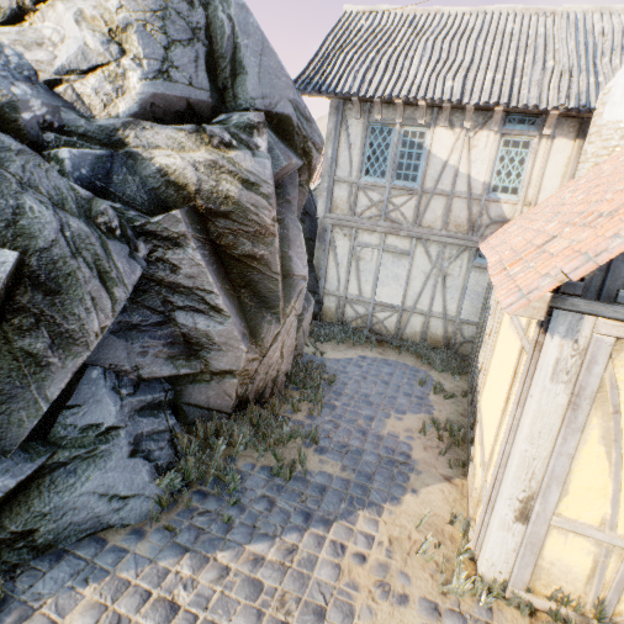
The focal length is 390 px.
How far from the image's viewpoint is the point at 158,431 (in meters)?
5.21

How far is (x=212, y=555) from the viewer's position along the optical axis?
411 centimetres

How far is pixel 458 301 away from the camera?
31.4 ft

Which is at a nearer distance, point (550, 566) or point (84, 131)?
point (550, 566)

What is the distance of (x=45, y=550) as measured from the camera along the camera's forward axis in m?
3.98

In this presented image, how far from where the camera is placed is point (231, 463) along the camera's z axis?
5445 mm

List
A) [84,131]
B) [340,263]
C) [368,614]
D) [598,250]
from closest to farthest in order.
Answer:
[598,250] < [368,614] < [84,131] < [340,263]

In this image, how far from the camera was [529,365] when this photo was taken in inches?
142

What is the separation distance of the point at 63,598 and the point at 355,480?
10.7ft

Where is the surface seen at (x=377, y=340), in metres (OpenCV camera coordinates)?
(1.80, 0.78, 10.55)

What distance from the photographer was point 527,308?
3016mm

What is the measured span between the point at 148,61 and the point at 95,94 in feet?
2.64

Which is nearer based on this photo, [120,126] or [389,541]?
[389,541]

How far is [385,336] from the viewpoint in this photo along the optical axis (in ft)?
34.4

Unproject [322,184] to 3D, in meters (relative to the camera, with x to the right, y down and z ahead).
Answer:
(0.29, -3.30, 10.14)

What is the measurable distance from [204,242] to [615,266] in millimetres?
4671

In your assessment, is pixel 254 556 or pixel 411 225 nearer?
pixel 254 556

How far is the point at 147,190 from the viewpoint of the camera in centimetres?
543

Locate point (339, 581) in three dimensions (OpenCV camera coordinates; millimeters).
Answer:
(286, 2681, 3961)

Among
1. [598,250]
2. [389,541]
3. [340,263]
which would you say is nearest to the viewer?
[598,250]

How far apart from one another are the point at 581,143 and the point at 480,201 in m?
2.21

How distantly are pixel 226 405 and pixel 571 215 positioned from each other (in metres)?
5.26

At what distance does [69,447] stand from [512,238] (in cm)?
647
